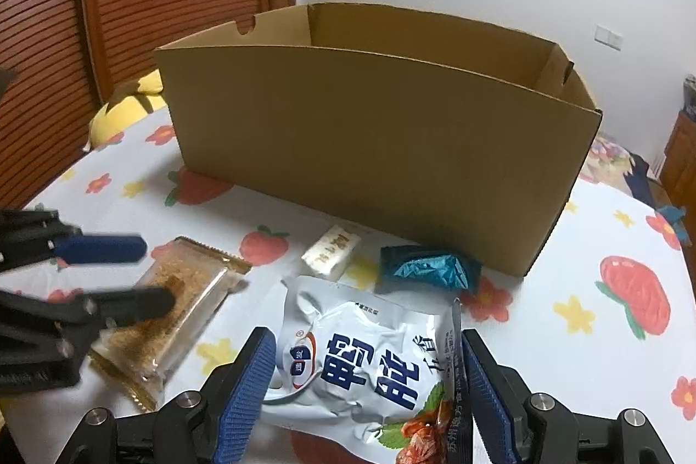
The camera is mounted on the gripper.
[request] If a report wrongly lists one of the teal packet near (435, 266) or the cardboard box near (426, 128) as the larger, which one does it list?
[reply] The teal packet.
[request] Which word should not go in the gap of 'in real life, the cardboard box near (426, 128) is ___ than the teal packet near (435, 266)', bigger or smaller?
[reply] Smaller.
